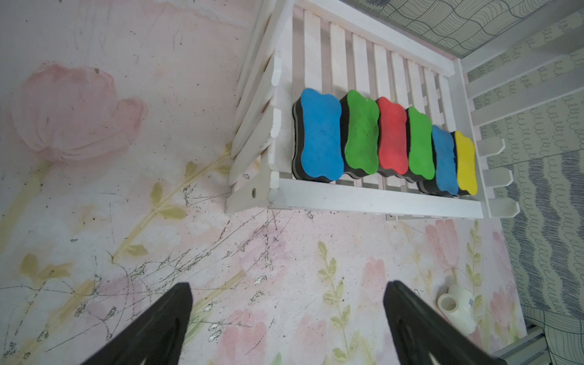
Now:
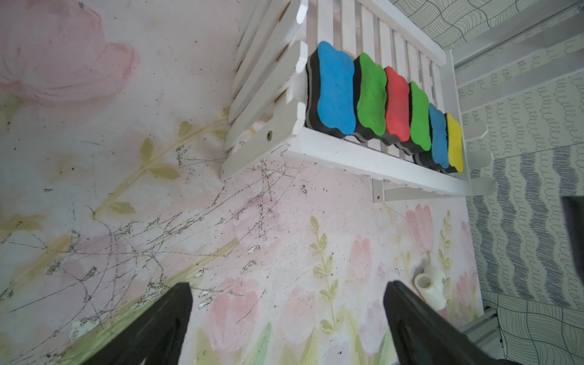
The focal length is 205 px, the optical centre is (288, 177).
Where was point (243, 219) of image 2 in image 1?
[249, 251]
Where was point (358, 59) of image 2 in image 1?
[345, 98]
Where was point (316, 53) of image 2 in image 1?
[299, 102]
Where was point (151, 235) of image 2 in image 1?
[163, 273]
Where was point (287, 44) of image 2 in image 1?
[268, 101]
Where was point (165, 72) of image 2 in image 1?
[171, 118]
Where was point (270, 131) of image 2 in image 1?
[254, 189]
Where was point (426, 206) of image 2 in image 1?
[448, 218]
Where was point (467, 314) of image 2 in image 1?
[506, 335]
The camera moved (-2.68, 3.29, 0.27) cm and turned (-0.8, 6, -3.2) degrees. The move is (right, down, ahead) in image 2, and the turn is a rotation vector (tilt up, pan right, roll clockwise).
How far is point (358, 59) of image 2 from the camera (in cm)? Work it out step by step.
In image 1: (345, 98)
Lens distortion: small, but non-square pixels can throw off triangulation
Depth by eye ≈ 18.4 cm
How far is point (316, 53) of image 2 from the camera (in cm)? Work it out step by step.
In image 1: (299, 102)
Lens distortion: small, but non-square pixels can throw off triangulation
Depth by eye ≈ 16.2 cm
